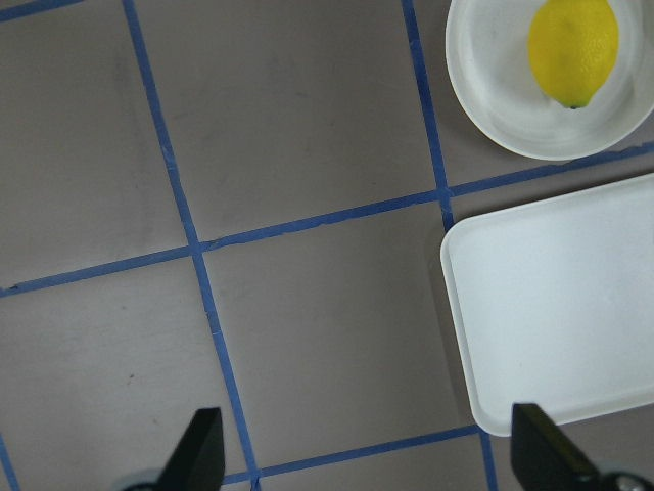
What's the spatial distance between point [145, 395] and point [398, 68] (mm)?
397
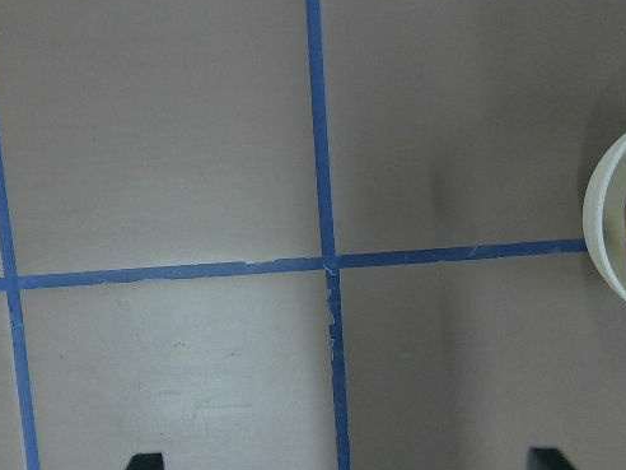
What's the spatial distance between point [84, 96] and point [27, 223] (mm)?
103
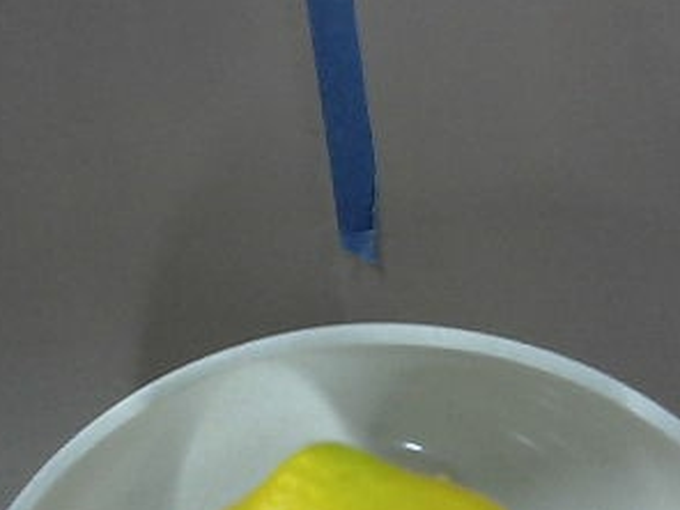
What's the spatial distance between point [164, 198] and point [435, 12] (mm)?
71
